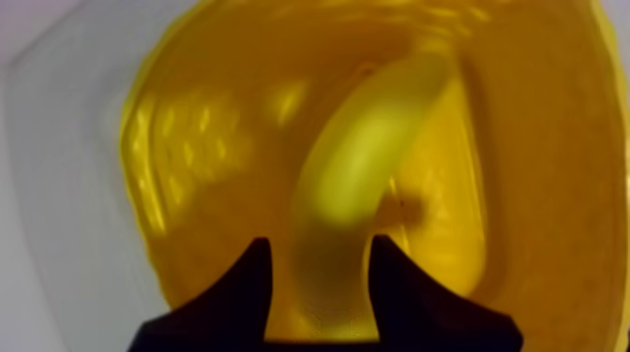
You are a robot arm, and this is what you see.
> Does the gap between the lens and the surface at <127, 227> exceed 0.2 m? Reply YES or NO.
YES
> Quick one: depth of the surface at <112, 39>?
0.248 m
> Out of the surface at <55, 207> and the surface at <462, 112>, which one is the farther away?
The surface at <55, 207>
> I want to know how far the surface at <109, 172> is from the camera.
0.269 m
